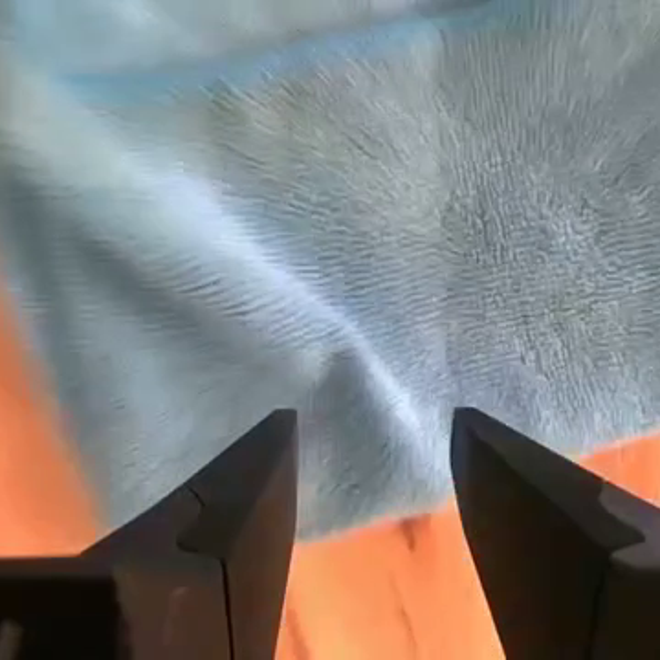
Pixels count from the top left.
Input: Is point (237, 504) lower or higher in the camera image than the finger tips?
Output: In the camera image, point (237, 504) appears lower than the finger tips.
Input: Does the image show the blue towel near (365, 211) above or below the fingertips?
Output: The blue towel near (365, 211) appears above the fingertips in the image.
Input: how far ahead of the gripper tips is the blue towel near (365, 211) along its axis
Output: The blue towel near (365, 211): 6.9 centimeters.
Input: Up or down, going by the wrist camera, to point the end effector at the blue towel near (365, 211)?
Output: Up.
